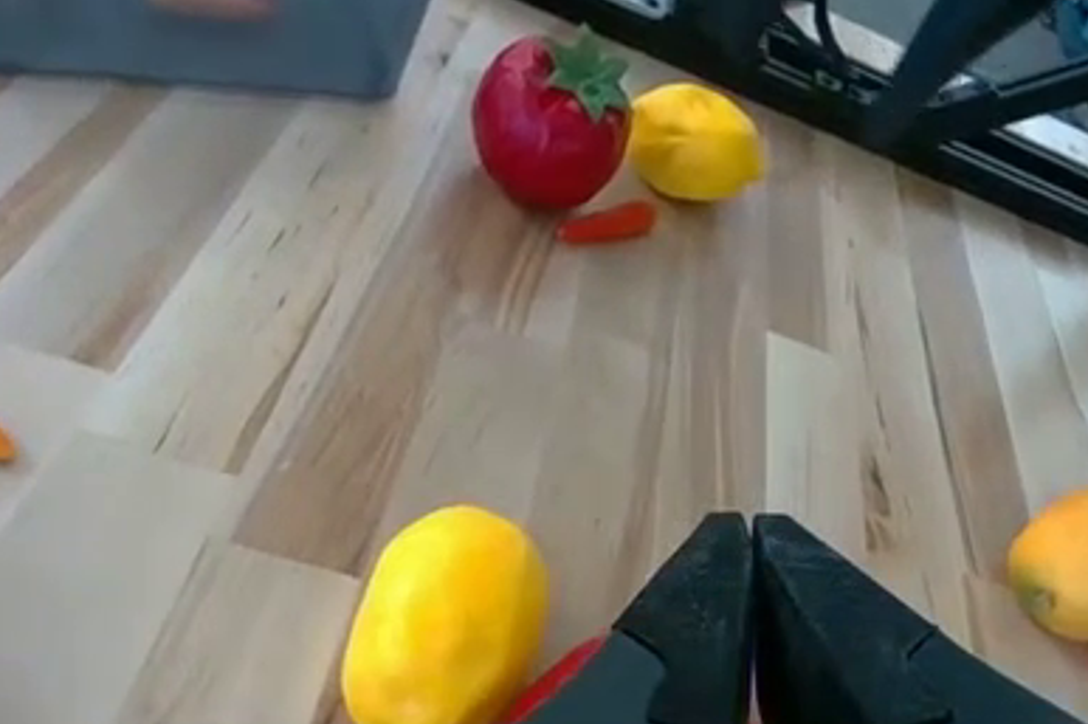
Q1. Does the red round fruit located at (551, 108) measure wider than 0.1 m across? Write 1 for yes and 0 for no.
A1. 0

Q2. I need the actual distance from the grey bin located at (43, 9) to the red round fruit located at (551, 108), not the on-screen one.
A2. Roughly 0.181 m

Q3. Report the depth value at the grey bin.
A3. Roughly 0.321 m

